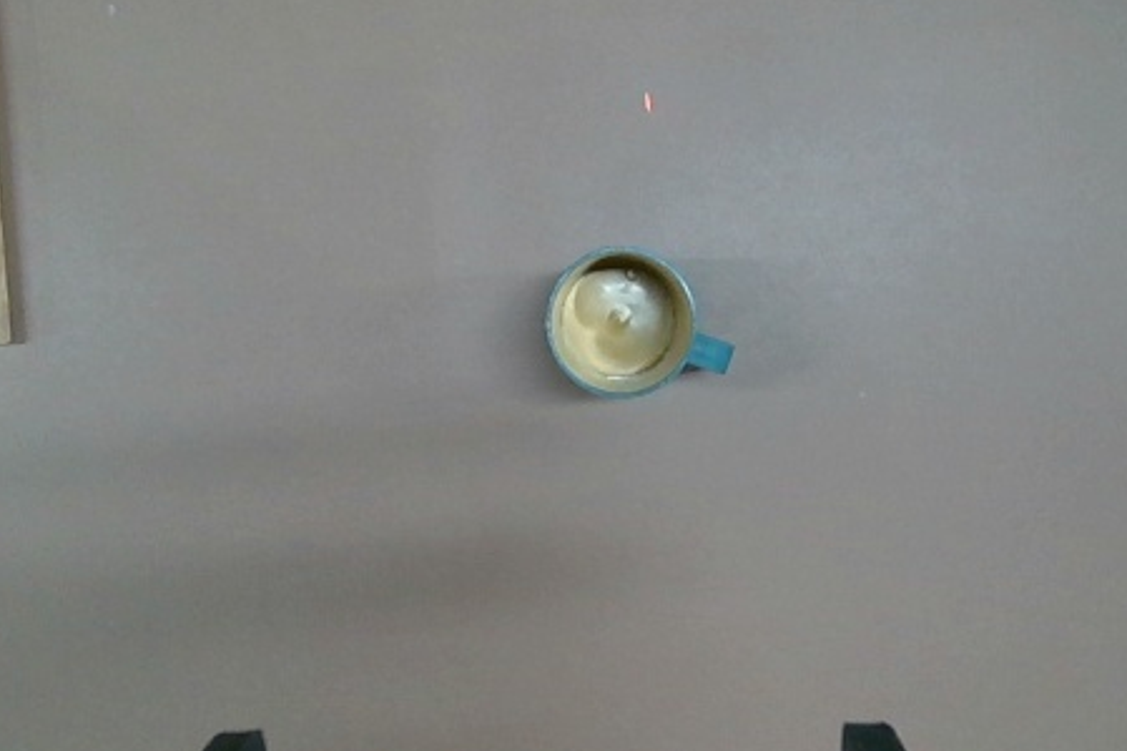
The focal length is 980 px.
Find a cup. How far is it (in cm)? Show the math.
Position in the image: (623, 312)
Opposite edges: (614, 247), (652, 390)
Span in pixels = √((652 − 614)² + (390 − 247)²) = 148 px
True span ≈ 9.0 cm
Distance = focal length × true span / span in pixels = 980 × 9.0 / 148 = 59.6 cm
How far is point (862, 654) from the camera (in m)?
0.638
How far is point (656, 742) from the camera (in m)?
0.642
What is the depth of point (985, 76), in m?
0.610
